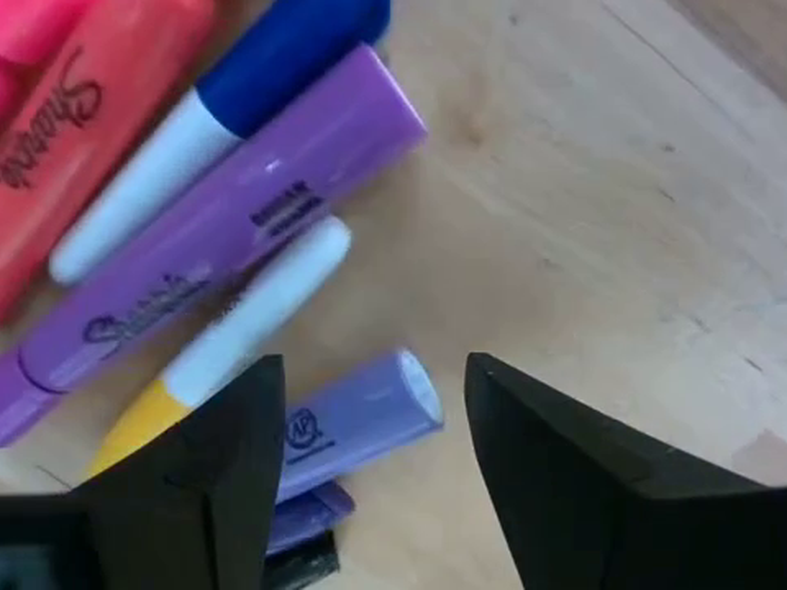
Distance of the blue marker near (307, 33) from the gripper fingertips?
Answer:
6.6 cm.
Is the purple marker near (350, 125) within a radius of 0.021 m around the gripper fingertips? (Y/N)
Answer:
N.
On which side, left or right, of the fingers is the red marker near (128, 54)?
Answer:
Left.
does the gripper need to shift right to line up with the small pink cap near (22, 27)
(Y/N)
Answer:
N.
